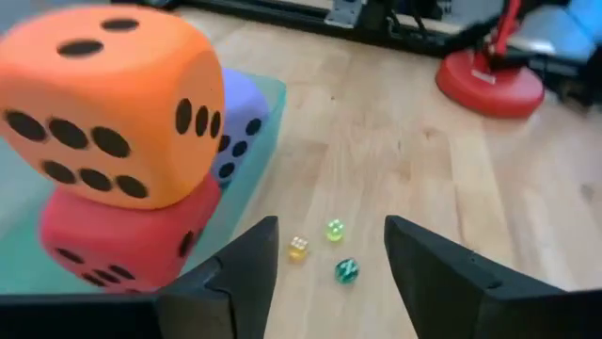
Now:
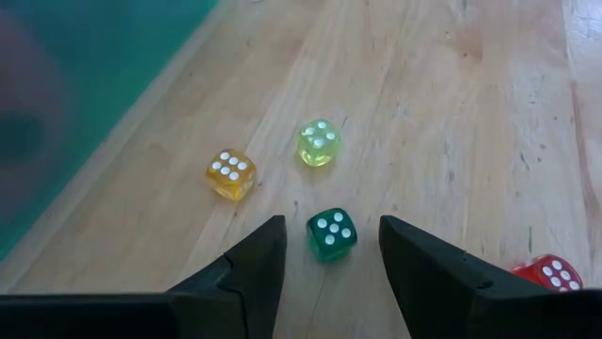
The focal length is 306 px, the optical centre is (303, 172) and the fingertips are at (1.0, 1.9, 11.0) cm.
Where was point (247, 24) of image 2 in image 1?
[287, 168]
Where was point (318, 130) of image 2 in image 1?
[335, 224]
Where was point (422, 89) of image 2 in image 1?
[382, 197]
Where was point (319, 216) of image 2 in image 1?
[341, 262]
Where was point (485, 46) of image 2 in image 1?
[412, 170]
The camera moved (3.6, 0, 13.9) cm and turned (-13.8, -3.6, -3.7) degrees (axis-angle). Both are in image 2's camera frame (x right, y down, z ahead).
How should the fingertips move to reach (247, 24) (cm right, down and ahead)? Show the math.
In image 1: (287, 168)
Lens distortion: small
Corrected for the turn = (287, 168) rotated by (13.8, 3.6, 3.7) degrees = (309, 92)
Disparity in y = 92 - 24 = 68 px
Pixels from centre = 92 - 172 = -80 px
Depth = (focal length * move down - pixels from centre * move ahead) / disparity = (306 * 0 - (-80) * 13.9) / 68 = (0 - (-1112)) / 68 = 1112 / 68 = 16.4 cm
Right of the camera = (x - centre x) * depth / focal length = (247 - 303) * 16.4 / 306 = -3.0 cm
Down from the camera = (y - centre y) * depth / focal length = (24 - 172) * 16.4 / 306 = -7.9 cm
From the fingertips = (right, down, depth) - fingertips = (-3.0, -7.9, 16.4) - (1.0, 1.9, 11.0) = (-4.0, -9.8, 5.4) cm
Would closing now pinch that exact spot? no
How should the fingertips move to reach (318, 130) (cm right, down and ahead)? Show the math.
In image 1: (335, 224)
Lens distortion: small
Corrected for the turn = (335, 224) rotated by (13.8, 3.6, 3.7) degrees = (353, 152)
Disparity in x = 353 - 318 = 35 px
Pixels from centre = 353 - 303 = 50 px
Depth = (focal length * move right - pixels from centre * move ahead) / disparity = (306 * 3.6 - 50 * 13.9) / 35 = (1101.6 - 695) / 35 = 406.6 / 35 = 11.6 cm
Right of the camera = (x - centre x) * depth / focal length = (318 - 303) * 11.6 / 306 = 0.6 cm
Down from the camera = (y - centre y) * depth / focal length = (130 - 172) * 11.6 / 306 = -1.6 cm
From the fingertips = (right, down, depth) - fingertips = (0.6, -1.6, 11.6) - (1.0, 1.9, 11.0) = (-0.4, -3.5, 0.6) cm
Would closing now pinch that exact spot? no
